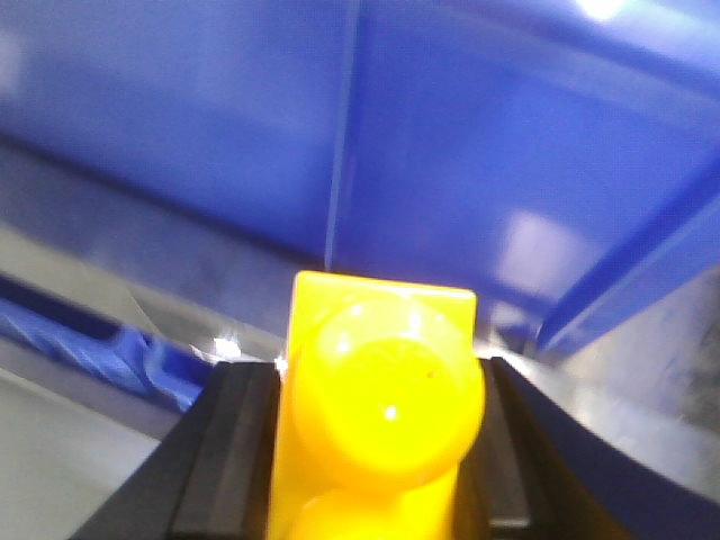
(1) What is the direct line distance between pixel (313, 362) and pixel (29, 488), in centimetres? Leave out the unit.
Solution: 105.8
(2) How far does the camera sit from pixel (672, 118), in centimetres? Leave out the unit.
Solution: 14.9
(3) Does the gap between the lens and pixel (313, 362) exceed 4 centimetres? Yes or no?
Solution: Yes
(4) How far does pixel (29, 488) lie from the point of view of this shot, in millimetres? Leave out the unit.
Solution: 919
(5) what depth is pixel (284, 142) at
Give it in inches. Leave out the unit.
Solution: 8.4
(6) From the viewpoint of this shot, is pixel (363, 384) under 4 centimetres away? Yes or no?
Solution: No
